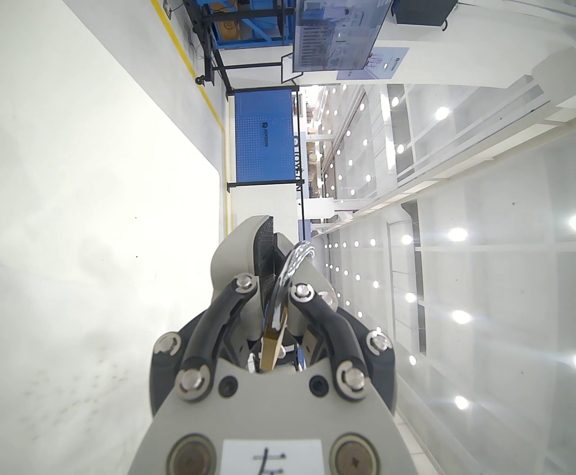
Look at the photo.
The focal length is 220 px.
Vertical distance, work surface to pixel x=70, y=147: 0.0 inches
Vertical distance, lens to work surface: 8.8 inches
